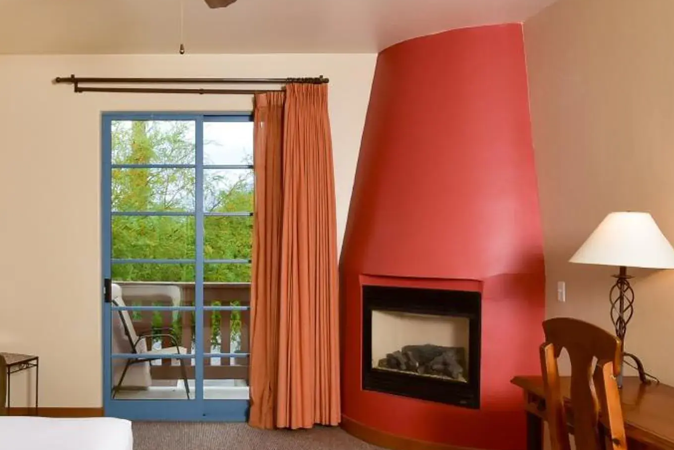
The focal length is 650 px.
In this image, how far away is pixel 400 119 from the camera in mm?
4313

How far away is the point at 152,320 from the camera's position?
4.44m

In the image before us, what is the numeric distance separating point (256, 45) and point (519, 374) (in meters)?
2.60

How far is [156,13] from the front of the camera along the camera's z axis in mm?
3564

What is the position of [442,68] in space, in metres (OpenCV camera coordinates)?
(0.58, -0.94, 4.19)

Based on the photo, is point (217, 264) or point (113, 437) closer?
point (113, 437)

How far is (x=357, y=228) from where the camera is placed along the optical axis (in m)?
4.48

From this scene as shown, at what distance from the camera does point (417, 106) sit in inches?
167

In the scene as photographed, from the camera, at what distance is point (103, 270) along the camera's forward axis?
430cm

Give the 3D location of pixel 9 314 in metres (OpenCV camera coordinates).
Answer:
(-2.29, 0.62, 4.13)

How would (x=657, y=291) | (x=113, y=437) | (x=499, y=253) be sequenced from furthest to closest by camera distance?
1. (x=499, y=253)
2. (x=657, y=291)
3. (x=113, y=437)

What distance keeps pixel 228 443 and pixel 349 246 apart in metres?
1.53

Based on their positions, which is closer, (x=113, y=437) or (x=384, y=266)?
(x=113, y=437)

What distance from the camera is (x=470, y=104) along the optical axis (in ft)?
13.5

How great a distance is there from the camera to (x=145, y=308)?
14.5 ft

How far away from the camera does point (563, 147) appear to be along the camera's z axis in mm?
3799

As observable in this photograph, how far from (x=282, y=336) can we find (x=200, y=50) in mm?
2025

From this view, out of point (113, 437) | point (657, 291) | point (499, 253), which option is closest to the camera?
point (113, 437)

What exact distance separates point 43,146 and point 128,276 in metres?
1.10

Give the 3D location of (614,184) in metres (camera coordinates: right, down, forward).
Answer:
(1.23, -0.18, 3.39)

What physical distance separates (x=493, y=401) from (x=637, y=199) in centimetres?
143

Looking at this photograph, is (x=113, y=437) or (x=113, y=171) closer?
(x=113, y=437)

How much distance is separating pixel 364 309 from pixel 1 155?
271 cm
